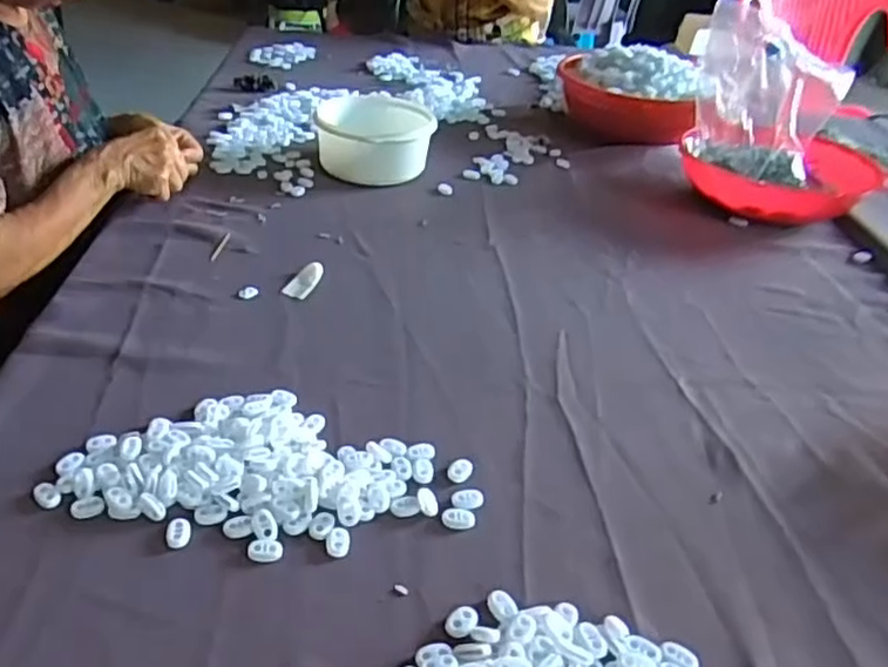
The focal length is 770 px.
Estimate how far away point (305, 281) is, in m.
0.799
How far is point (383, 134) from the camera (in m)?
1.014
